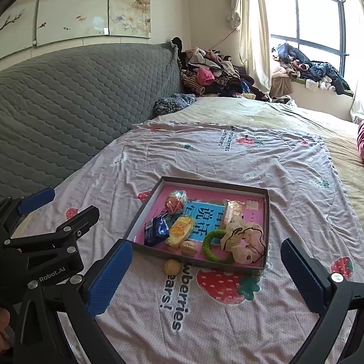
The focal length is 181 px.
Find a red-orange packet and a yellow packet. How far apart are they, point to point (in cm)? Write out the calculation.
Red-orange packet: pixel (176, 201), depth ≈ 41.9 cm
Yellow packet: pixel (182, 228), depth ≈ 38.3 cm
Gap in the image plane ≈ 6.1 cm
Depth gap = 41.9 - 38.3 = 3.6 cm
Distance = sqrt(gap in the image plane^2 + depth gap^2) = sqrt(6.1^2 + 3.6^2) = 7.1 cm
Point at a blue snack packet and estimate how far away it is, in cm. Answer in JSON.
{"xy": [156, 228], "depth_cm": 36.7}
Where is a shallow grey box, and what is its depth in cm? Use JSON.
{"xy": [215, 185], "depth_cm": 50.0}
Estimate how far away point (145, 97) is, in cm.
108.6
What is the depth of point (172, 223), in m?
0.426
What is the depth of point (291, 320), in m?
0.228
